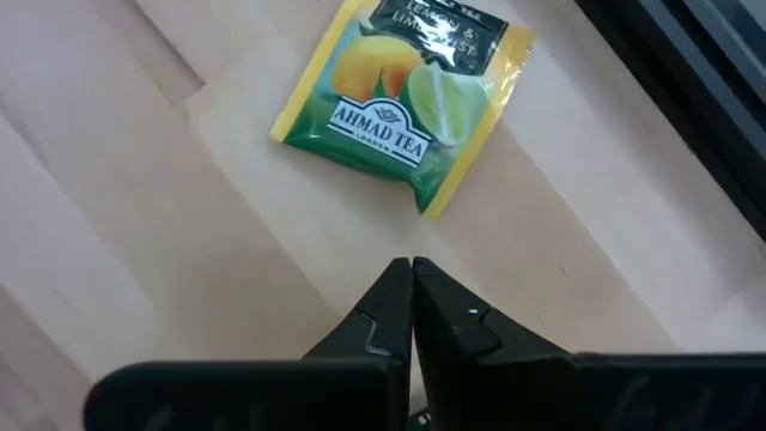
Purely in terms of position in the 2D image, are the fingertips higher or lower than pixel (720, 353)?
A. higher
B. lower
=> A. higher
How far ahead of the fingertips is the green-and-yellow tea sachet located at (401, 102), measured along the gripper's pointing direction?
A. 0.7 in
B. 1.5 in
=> B. 1.5 in
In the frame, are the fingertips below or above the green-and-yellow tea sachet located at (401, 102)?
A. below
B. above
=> A. below
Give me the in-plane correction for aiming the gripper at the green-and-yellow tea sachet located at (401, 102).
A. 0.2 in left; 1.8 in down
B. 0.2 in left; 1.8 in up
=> B. 0.2 in left; 1.8 in up
